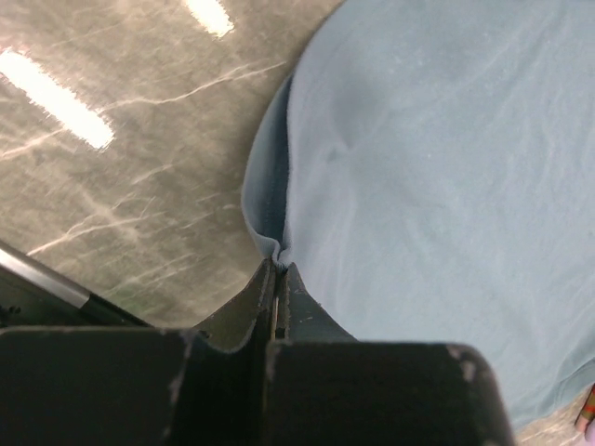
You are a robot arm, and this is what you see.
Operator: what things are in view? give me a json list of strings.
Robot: ["dark gripper", "blue-grey cloth", "shiny brown-grey marbled surface", "dark object with a silvery edge", "small colourful items at the right edge"]
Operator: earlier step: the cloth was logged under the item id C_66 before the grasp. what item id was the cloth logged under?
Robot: the cloth was logged under the item id C_66.
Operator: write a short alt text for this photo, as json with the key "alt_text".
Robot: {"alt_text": "a dark gripper holding the edge of a blue-grey cloth on a shiny marbled surface"}
Operator: What distance separates the teal cloth seen at column 428, row 187 from the camera? I need it in m. Roughly is fine. Number only.
Robot: 0.31
Operator: For this image, determine the depth of the spot at pixel column 50, row 322. I need it in m. Roughly is fine. Number only.
Robot: 0.24
Operator: Looking at this photo, what's the depth of the spot at pixel column 431, row 80? I need it in m. Roughly is fine. Number only.
Robot: 0.27
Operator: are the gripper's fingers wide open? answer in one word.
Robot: no
